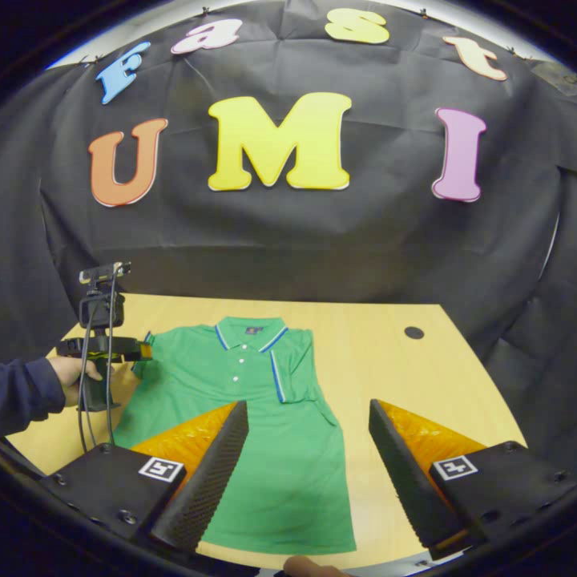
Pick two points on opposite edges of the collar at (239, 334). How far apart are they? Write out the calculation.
Real size: about 16.1 cm
Edges: (216, 334), (282, 335)
Size in the image = sqrt((282 - 216)^2 + (335 - 334)^2) = 66 px
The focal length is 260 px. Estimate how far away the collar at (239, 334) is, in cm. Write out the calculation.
Depth = focal length * real size / size in the image = 260 * 16.1 / 66 = 63.4 cm
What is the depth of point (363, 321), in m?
0.675
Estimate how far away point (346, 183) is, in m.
0.563
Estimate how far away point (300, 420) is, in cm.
38.1
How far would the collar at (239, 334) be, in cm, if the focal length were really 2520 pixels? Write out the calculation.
Depth = focal length * real size / size in the image = 2520 * 16.1 / 66 = 614.7 cm
